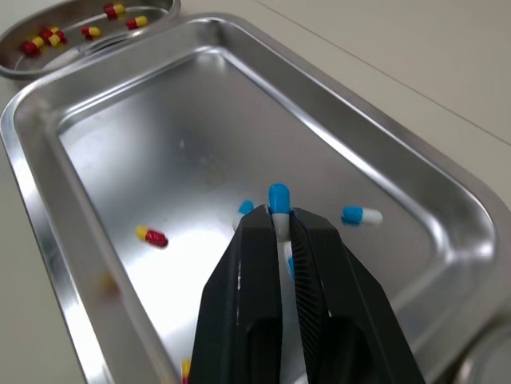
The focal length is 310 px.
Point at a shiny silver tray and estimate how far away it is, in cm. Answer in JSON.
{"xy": [112, 168], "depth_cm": 21.9}
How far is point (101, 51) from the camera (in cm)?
25.9
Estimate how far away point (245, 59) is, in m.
0.28
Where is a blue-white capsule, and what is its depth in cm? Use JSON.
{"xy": [354, 215], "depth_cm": 18.1}
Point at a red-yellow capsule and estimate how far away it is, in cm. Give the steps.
Location: (148, 235)
Endpoints: (135, 231), (168, 242)
Size in pixels = sqrt((168 - 135)^2 + (242 - 231)^2) = 35 px
True size: about 2.1 cm
Distance from the camera = focal length * true size / size in pixels = 310 * 2.1 / 35 = 18.6 cm
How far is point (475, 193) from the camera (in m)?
0.16
